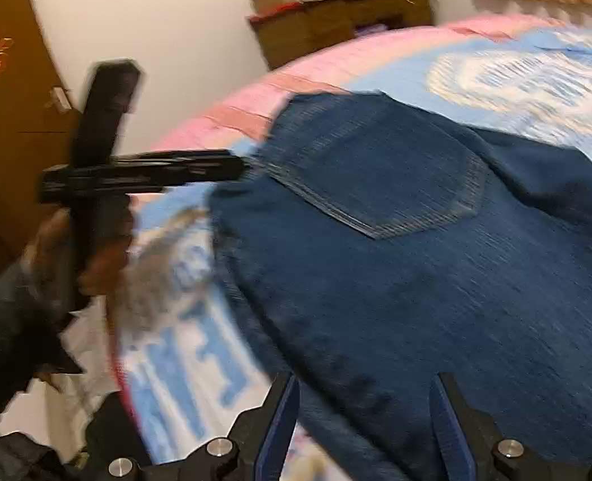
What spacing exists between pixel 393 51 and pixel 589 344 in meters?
0.61

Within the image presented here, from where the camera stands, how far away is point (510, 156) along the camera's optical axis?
0.20 meters

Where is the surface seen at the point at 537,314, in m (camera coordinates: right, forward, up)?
(0.110, 0.128, -0.032)

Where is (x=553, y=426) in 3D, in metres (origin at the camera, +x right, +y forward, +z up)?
(0.099, 0.093, -0.071)

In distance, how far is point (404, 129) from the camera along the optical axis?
0.815 ft

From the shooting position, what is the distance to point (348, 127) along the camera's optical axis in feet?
0.88

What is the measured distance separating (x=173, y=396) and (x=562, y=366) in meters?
0.23

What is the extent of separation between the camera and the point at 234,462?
0.07 meters

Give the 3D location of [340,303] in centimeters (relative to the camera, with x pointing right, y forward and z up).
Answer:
(2.3, 17.9, -3.3)

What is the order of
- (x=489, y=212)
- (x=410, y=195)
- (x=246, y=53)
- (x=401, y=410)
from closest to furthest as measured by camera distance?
(x=401, y=410) < (x=489, y=212) < (x=410, y=195) < (x=246, y=53)

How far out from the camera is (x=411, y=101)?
402 mm

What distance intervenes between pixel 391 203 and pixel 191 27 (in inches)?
86.92

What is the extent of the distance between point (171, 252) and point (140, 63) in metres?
1.97

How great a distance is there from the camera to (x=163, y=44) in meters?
1.76

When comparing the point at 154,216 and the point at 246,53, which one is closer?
the point at 154,216

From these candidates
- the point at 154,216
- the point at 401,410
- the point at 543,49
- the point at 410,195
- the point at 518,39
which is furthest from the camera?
the point at 518,39

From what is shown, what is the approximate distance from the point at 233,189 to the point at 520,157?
223 millimetres

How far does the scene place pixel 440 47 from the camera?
55.3cm

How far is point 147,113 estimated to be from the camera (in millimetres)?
1903

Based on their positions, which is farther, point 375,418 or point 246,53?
point 246,53

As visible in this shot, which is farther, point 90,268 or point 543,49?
point 543,49

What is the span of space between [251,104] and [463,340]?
0.53 m

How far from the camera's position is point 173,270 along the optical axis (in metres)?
0.30
